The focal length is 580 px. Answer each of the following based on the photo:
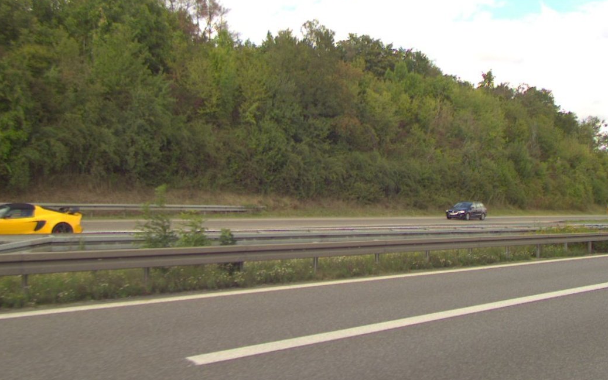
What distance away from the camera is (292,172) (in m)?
43.7

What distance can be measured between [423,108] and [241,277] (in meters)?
66.0

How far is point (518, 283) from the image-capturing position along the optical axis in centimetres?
1176

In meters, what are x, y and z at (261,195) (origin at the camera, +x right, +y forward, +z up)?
(-3.12, 42.45, -0.41)

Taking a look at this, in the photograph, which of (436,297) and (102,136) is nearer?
(436,297)

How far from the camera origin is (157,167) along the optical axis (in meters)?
36.7

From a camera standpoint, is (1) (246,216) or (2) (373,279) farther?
(1) (246,216)

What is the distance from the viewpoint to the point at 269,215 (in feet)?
125

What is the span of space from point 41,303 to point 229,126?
35780 millimetres

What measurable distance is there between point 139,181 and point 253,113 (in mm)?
15730

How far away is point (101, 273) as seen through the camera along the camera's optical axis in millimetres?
9719

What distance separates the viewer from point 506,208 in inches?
2788

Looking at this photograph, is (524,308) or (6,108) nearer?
(524,308)

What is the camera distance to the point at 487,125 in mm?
79660

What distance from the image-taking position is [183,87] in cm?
4468

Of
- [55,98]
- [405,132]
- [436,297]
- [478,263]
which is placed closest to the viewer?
[436,297]

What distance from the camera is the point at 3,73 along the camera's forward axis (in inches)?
1161

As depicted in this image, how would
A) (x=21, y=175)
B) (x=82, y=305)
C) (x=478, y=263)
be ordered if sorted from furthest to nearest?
(x=21, y=175)
(x=478, y=263)
(x=82, y=305)

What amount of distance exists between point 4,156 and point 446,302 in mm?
25703

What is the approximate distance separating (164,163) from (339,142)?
19569mm

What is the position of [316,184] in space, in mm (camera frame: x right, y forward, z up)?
(958, 46960, 446)

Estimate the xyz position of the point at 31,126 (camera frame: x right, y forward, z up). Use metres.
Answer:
(-14.79, 31.27, 3.32)

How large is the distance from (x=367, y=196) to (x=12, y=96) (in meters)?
29.8
